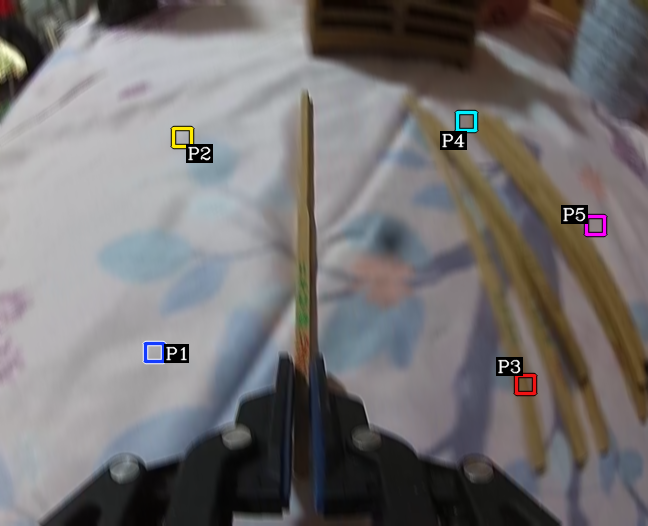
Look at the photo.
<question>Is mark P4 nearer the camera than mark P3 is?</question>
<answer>no</answer>
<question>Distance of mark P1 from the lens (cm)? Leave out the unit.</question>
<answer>12.6</answer>
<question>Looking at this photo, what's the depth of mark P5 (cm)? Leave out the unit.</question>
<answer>19.0</answer>
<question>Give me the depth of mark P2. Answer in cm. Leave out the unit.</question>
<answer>19.1</answer>
